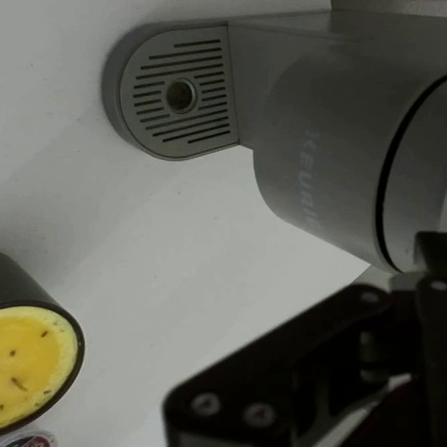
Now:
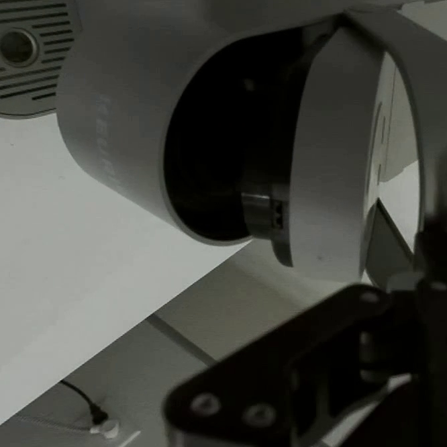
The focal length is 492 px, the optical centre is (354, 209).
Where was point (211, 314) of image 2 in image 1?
hidden
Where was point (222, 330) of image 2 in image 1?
hidden
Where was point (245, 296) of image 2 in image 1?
hidden
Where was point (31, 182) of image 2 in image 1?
[183, 215]
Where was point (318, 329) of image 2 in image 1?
on the gripper
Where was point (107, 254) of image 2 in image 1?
[241, 279]
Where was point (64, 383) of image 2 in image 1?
hidden
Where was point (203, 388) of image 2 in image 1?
on the gripper
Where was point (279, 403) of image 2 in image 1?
on the gripper
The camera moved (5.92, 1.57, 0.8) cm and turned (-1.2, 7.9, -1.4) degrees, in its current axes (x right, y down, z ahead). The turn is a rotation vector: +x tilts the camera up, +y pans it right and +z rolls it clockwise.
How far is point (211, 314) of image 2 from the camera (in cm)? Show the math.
Same point in image 1: hidden, so can't triangulate
Estimated depth ≈ 109.6 cm
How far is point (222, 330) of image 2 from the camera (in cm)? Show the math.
Same point in image 1: hidden, so can't triangulate
Estimated depth ≈ 107.3 cm
